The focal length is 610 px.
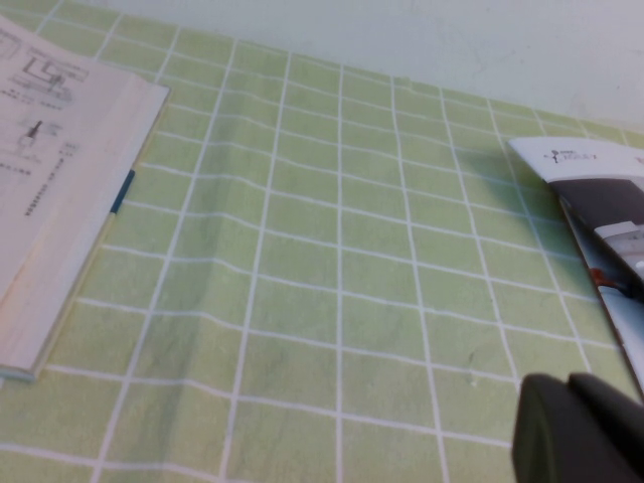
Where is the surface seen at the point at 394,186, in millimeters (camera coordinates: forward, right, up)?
(446, 54, 50)

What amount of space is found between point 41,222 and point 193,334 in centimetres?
10.4

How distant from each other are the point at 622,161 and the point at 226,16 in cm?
35.5

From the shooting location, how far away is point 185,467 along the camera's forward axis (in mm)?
258

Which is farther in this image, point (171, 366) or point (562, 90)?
point (562, 90)

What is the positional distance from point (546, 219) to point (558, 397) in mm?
386

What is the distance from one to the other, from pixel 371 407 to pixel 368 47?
1.205 ft

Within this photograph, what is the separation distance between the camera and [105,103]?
16.59 inches

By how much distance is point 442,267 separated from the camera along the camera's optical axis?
1.294ft

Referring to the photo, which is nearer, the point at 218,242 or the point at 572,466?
the point at 572,466

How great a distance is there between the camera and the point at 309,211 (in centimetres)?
40.0

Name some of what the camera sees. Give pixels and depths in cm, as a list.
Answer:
- leaflet [603,200]: 44.5 cm

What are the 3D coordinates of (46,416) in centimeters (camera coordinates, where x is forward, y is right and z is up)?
(25.9, -11.5, -6.8)

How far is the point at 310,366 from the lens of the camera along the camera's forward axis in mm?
312

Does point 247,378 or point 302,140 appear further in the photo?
point 302,140

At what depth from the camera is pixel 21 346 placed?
0.276 meters

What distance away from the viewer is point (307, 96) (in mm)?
510

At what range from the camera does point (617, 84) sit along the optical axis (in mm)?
583
